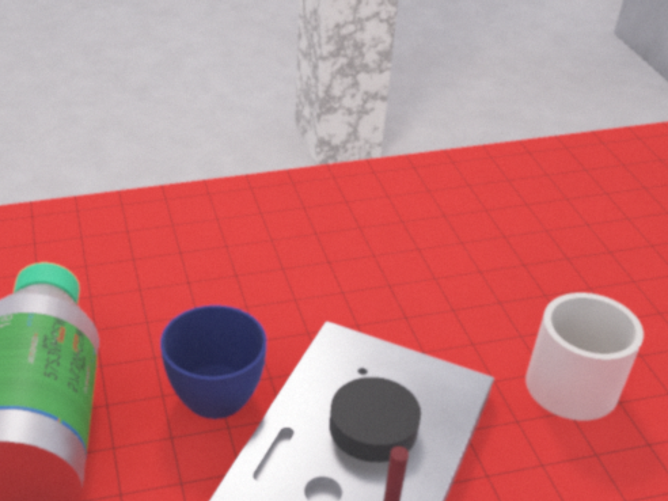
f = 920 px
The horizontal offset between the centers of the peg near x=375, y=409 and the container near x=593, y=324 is 4.1 inches.
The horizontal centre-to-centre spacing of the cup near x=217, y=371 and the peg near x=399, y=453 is 4.4 inches.
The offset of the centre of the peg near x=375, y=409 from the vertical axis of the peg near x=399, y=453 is 2.3 inches.
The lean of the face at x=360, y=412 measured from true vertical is 90 deg.
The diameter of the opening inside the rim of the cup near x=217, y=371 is 1.7 inches.
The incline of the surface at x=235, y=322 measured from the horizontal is 86 deg.
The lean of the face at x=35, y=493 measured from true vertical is 0 deg.
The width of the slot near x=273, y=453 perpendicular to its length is 0.3 inches.
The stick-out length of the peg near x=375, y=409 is 0.5 inches.
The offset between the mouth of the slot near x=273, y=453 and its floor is 0.2 inches.
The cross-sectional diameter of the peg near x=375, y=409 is 1.5 inches.
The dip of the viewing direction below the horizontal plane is 38 deg.
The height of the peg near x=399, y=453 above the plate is 2.1 inches.
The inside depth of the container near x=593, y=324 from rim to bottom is 1.3 inches.
